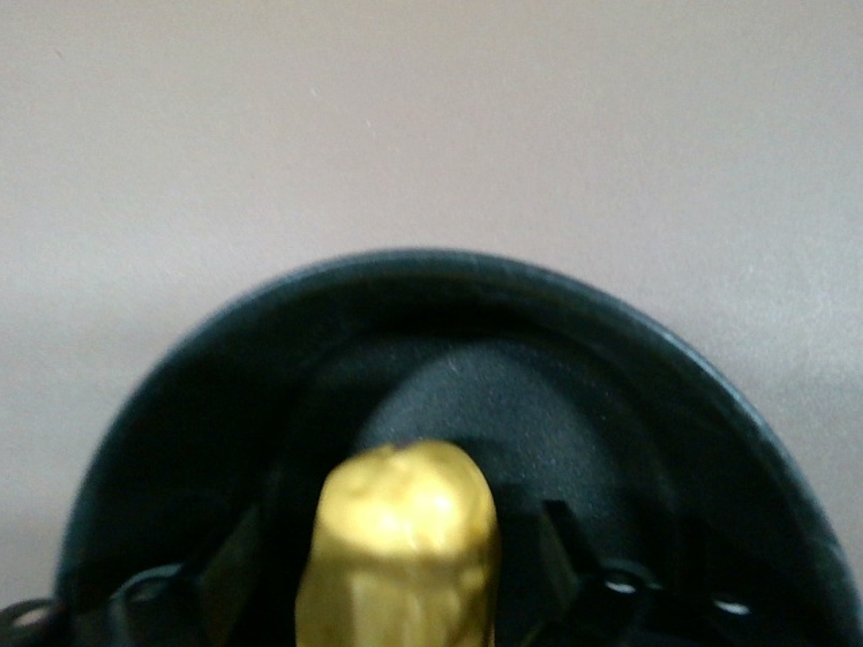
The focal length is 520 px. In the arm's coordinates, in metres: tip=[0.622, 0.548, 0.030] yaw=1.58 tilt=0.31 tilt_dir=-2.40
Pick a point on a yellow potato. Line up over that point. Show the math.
Yellow potato: pixel (399, 541)
Spot straight below the gripper: (400, 515)
Gap right in the image ≈ 0.006 m
Gap up in the image ≈ -0.001 m
Image right, in the arm's axes = (cos(yaw), sin(yaw)) = (cos(1.58), sin(1.58)) = (-0.009, 1.000)
Image up, in the arm's axes = (-sin(yaw), cos(yaw)) = (-1.000, -0.009)
Move = gap right * image right + gap up * image up = 0.006 * (-0.009, 1.000) + (-0.001) * (-1.000, -0.009) = (0.001, 0.006) m
Goal = tip + move = (0.622, 0.548) + (0.001, 0.006) = (0.623, 0.554) m
Distance to move = sqrt(0.001^2 + 0.006^2) = 0.006 m
Lined up already (within 0.02 m)? 0.006 < 0.02, so yes
